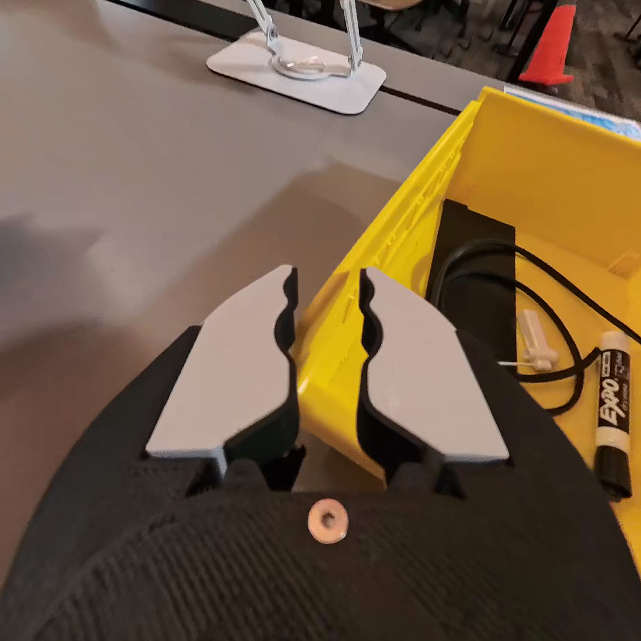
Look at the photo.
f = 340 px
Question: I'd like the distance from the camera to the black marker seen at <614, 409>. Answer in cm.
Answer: 22

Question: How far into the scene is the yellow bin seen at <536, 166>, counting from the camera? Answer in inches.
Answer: 11

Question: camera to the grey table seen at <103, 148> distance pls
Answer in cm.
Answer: 32

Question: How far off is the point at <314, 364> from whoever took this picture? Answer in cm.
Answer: 15

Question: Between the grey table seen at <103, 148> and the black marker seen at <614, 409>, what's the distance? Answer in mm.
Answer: 469

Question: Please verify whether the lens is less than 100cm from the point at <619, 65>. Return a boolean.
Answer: False

